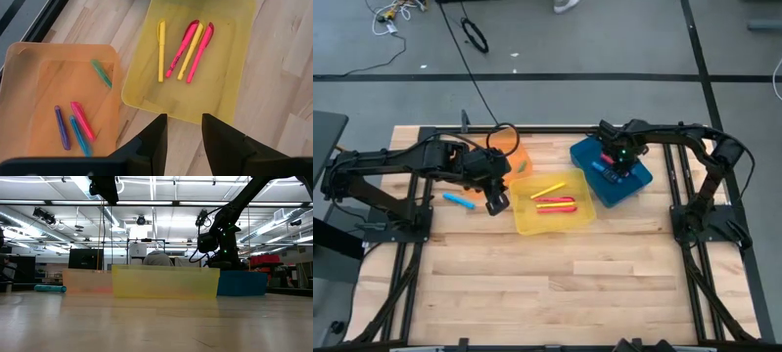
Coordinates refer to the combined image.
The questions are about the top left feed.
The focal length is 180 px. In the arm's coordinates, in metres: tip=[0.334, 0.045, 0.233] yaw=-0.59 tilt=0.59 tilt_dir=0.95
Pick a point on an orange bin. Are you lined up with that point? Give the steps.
Orange bin: at (26, 90)
Where the gripper would land: (173, 131)
Offset right in the picture ≈ -0.284 m
Offset up in the picture ≈ 0.077 m
Picture right, in the arm's axes = (cos(yaw), sin(yaw)) = (cos(-0.59), sin(-0.59)) = (0.831, -0.556)
Picture up, in the arm's axes = (-sin(yaw), cos(yaw)) = (0.556, 0.831)
Move = offset right × picture right + offset up × picture up = -0.284 × (0.831, -0.556) + 0.077 × (0.556, 0.831) = (-0.193, 0.222) m
Goal = tip + move = (0.334, 0.045) + (-0.193, 0.222) = (0.141, 0.267) m
Distance to move = √((-0.193)² + 0.222²) = 0.294 m
Lined up (within 0.02 m)? 0.294 ≥ 0.02, so no
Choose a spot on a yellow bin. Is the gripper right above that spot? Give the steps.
Yellow bin: at (234, 57)
Where the gripper would land: (173, 131)
Offset right in the picture ≈ 0.129 m
Offset up in the picture ≈ 0.150 m
Picture right, in the arm's axes = (cos(yaw), sin(yaw)) = (cos(-0.59), sin(-0.59)) = (0.831, -0.556)
Picture up, in the arm's axes = (-sin(yaw), cos(yaw)) = (0.556, 0.831)
Move = offset right × picture right + offset up × picture up = 0.129 × (0.831, -0.556) + 0.150 × (0.556, 0.831) = (0.191, 0.053) m
Goal = tip + move = (0.334, 0.045) + (0.191, 0.053) = (0.525, 0.098) m
Distance to move = √(0.191² + 0.053²) = 0.198 m
Lined up (within 0.02 m)? 0.198 ≥ 0.02, so no
